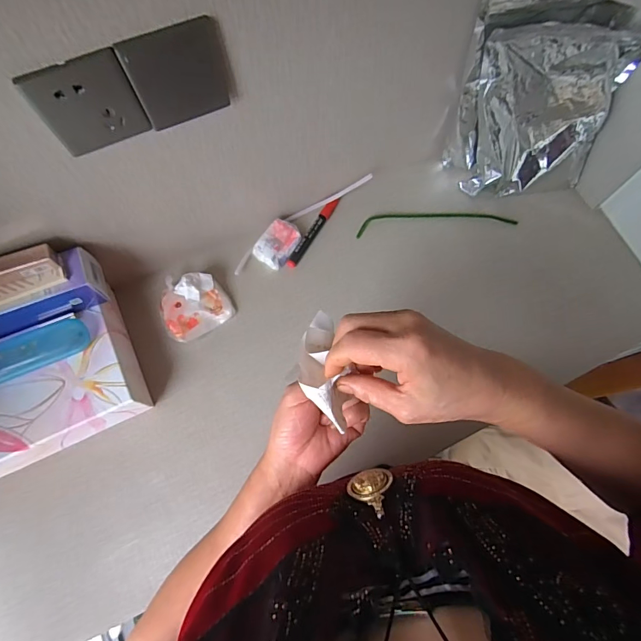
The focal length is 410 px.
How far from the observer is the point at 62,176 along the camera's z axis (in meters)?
0.437

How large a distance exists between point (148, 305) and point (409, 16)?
0.515 meters

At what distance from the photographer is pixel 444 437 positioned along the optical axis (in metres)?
0.623

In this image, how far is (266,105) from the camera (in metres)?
0.467

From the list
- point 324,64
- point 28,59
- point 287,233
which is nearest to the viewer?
point 28,59

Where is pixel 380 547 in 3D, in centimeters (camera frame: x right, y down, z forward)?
(3.7, 14.2, 25.0)

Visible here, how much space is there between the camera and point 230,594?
24.8 cm

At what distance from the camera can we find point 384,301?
652 mm

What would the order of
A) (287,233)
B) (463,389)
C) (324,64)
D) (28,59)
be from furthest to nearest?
(287,233), (324,64), (28,59), (463,389)

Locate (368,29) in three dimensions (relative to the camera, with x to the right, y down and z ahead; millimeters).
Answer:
(52, -315, 443)

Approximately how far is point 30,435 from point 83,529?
5.80 inches

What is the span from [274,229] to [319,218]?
0.080m

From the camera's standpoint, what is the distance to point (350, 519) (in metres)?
0.276

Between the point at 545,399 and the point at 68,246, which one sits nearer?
the point at 545,399

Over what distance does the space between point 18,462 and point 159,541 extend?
20.3 cm

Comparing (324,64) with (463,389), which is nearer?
(463,389)

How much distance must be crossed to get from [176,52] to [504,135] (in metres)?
0.456

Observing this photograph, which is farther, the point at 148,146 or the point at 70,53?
the point at 148,146

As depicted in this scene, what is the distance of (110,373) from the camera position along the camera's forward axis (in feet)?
1.742

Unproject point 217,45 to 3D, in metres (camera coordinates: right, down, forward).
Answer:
(-0.095, -0.254, 0.381)

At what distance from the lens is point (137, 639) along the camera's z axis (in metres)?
0.335

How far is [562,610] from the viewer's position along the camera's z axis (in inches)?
7.58

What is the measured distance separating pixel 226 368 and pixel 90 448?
0.214 metres
